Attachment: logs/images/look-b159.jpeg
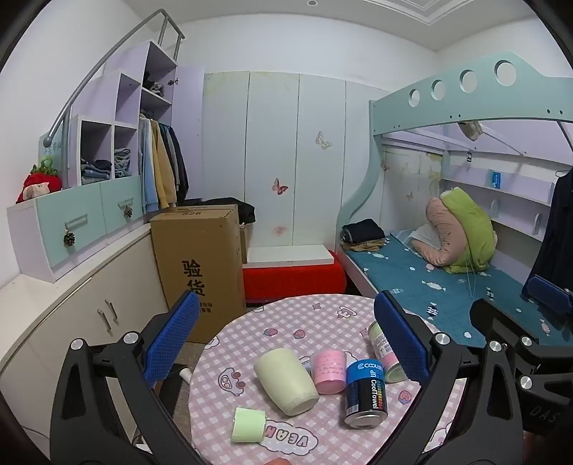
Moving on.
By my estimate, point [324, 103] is 154cm from the camera.
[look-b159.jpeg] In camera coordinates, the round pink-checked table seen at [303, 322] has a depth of 50cm.
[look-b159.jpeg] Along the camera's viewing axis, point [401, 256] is 151cm out.
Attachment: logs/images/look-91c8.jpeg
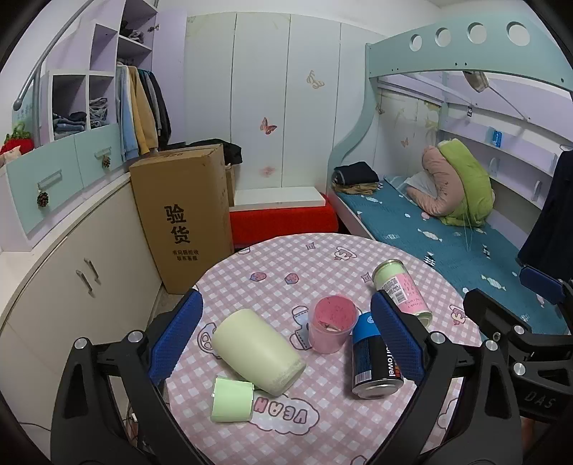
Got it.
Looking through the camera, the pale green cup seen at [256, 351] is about 22cm away.
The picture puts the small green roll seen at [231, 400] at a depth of 17cm.
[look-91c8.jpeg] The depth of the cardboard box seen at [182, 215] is 99cm.
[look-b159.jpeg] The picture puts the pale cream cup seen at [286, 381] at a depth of 27cm.
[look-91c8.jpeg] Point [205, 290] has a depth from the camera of 39cm.
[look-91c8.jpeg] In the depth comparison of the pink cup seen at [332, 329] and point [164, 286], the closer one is the pink cup seen at [332, 329].
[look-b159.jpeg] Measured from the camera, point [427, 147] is 168cm away.
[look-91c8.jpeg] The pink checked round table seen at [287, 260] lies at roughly 47cm from the camera.
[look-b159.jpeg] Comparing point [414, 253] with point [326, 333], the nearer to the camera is point [326, 333].
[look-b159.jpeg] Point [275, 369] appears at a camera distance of 29cm.
